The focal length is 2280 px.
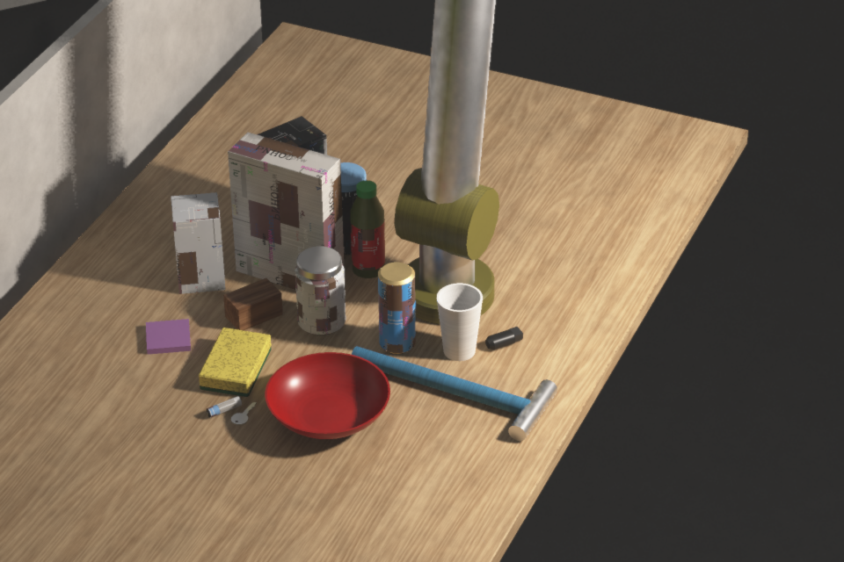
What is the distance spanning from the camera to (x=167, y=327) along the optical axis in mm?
3358

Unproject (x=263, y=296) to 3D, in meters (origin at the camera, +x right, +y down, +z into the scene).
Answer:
(-0.234, 0.023, 3.365)

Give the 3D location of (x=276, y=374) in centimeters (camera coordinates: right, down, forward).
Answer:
(-20.6, 13.2, 322.3)

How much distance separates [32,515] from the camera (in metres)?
3.059

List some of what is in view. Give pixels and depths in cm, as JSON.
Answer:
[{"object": "tile", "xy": [168, 336], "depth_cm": 334.2}, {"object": "bowl", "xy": [327, 394], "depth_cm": 324.4}]

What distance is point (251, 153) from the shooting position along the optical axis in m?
3.340

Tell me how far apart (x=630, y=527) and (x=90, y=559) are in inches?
59.33

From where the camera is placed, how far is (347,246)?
137.63 inches

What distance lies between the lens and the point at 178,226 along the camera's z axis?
3361 mm

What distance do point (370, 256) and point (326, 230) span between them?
0.113m

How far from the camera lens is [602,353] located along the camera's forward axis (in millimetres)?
3320

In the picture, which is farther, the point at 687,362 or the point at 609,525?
the point at 687,362

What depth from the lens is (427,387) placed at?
10.701 ft

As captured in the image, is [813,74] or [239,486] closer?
[239,486]

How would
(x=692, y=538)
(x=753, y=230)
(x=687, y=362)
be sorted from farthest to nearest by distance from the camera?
(x=753, y=230)
(x=687, y=362)
(x=692, y=538)

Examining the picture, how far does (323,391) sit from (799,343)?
1.691 m

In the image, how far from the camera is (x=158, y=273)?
347.8cm

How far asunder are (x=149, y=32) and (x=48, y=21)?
205.9 cm
